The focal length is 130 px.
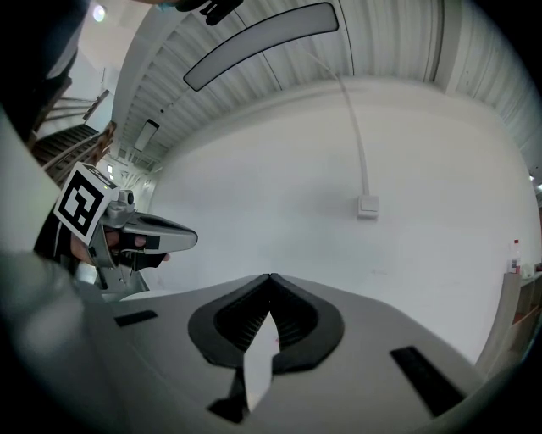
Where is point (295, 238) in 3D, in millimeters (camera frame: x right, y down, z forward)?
(112, 123, 598)

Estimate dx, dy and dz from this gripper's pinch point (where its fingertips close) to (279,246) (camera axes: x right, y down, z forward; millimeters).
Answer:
(49, 112, 515)

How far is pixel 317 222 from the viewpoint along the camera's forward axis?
1.876 feet

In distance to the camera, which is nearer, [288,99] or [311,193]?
[311,193]

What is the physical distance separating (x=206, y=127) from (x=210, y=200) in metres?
1.405

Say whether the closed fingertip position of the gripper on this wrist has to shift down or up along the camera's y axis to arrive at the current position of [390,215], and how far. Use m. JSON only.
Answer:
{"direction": "up", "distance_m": 0.040}

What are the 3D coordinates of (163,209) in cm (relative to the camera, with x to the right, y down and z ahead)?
(-149.3, -4.0, 147.0)

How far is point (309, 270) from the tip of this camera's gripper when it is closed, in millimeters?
501

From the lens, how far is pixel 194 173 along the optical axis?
1269mm

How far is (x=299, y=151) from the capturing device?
72.5 cm

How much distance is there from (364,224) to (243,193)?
0.698 metres

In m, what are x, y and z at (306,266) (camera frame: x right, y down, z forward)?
(0.158, 0.240, 0.539)

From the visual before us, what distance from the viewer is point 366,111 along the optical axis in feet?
1.949

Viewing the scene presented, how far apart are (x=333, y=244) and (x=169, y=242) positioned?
0.556 metres

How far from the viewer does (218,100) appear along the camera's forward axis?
1304 mm

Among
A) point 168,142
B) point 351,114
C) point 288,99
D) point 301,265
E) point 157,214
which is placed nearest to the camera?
point 301,265

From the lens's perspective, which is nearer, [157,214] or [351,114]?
[351,114]

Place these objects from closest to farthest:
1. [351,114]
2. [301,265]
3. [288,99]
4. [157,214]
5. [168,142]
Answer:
[301,265] < [351,114] < [288,99] < [157,214] < [168,142]

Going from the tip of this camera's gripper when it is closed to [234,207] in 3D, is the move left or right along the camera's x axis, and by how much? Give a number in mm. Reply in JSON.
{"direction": "left", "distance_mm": 239}

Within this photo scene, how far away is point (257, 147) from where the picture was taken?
35.56 inches

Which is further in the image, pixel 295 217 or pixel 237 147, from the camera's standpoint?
pixel 237 147

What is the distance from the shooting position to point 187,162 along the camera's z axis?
1.477 meters

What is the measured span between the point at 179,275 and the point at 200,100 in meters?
2.112

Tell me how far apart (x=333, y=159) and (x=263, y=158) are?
0.449 metres

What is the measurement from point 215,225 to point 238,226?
0.721ft

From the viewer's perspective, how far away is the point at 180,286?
2.957ft

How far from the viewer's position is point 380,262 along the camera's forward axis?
410 millimetres
